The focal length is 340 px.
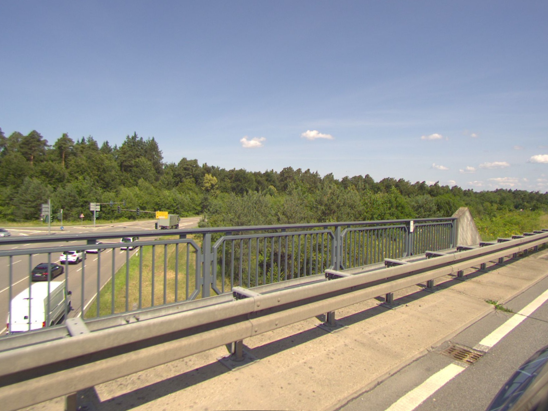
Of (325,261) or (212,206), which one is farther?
(212,206)

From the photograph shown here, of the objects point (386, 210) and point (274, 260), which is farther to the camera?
point (386, 210)

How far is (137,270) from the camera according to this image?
126ft

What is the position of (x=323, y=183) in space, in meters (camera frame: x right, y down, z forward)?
(5.91, -2.52, 41.15)

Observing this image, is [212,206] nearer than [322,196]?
No

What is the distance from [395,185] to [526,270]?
52598mm

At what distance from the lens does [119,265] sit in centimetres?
4072

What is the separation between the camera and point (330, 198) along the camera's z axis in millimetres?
36621

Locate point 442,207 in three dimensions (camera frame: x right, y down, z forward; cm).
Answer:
(3546, 40, 7387)

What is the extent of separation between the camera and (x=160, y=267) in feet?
142

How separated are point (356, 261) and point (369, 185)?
150 feet

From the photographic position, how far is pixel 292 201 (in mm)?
36832

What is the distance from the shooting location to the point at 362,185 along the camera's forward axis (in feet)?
187

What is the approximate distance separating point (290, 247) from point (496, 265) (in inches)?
282

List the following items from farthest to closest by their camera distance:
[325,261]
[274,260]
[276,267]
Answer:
[274,260], [276,267], [325,261]

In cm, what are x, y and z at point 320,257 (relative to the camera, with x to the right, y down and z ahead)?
(169, 185, 1262)

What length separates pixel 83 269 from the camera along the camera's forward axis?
123 ft

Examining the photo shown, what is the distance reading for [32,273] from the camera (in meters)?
30.9

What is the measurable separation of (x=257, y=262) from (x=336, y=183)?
47.7ft

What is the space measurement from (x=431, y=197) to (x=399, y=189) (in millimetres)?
9133

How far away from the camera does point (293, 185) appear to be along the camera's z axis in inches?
1714

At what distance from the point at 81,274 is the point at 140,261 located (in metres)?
8.73

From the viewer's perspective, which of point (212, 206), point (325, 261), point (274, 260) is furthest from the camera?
point (212, 206)
